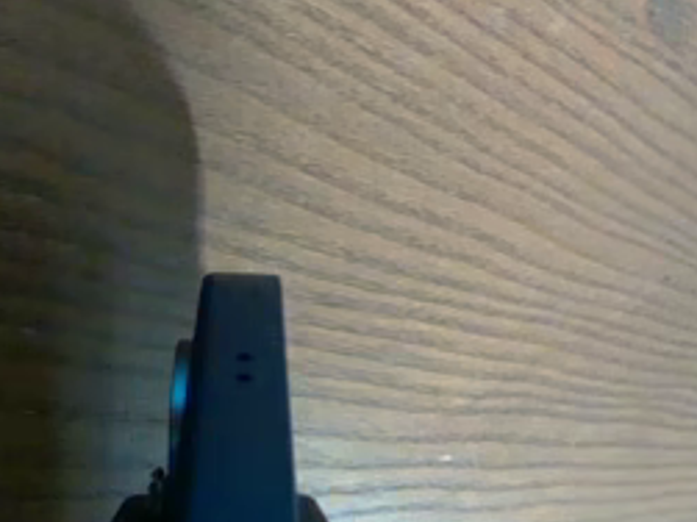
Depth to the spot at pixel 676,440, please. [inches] Looks like 10.0 in.
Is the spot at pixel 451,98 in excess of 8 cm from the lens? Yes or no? yes
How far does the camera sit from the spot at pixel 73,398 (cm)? It's about 9.6 cm away.
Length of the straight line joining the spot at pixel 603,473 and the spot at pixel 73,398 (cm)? About 15.7 cm, straight-line.
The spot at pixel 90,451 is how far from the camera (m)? It's 0.100 m away.
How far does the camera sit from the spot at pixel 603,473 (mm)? It's 221 mm away.
